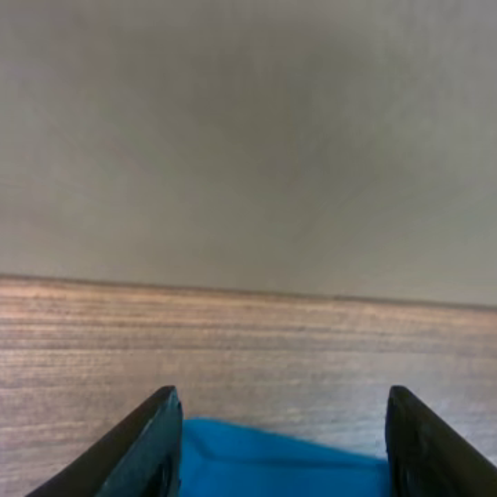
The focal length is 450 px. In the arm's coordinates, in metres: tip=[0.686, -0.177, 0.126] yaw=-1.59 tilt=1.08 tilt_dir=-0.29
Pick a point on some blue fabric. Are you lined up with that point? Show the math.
Blue fabric: pixel (242, 461)
Going straight down, the gripper lands at: (152, 467)
Error right in the picture ≈ 0.039 m
Error up in the picture ≈ 0.004 m
Picture right, in the arm's axes = (cos(yaw), sin(yaw)) = (cos(-1.59), sin(-1.59)) = (-0.019, -1.000)
Picture up, in the arm's axes = (-sin(yaw), cos(yaw)) = (1.000, -0.019)
Move = error right × picture right + error up × picture up = 0.039 × (-0.019, -1.000) + 0.004 × (1.000, -0.019) = (0.003, -0.039) m
Goal = tip + move = (0.686, -0.177) + (0.003, -0.039) = (0.689, -0.216) m
Distance to move = √(0.003² + (-0.039)²) = 0.039 m
Lined up (within 0.02 m)? 0.039 ≥ 0.02, so no
